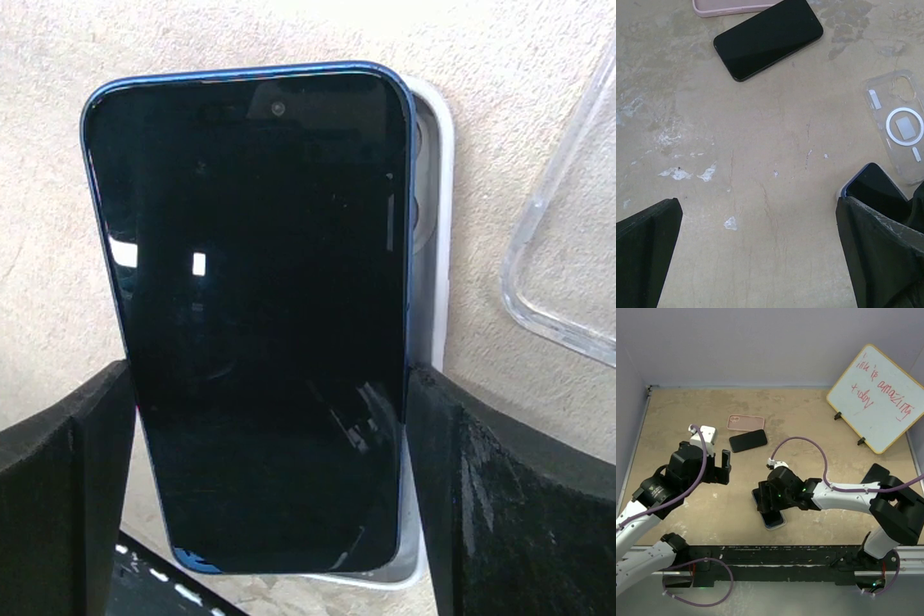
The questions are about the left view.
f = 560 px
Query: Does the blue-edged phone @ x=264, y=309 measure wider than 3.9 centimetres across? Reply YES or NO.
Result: YES
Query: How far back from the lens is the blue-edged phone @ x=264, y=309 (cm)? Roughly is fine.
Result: 13
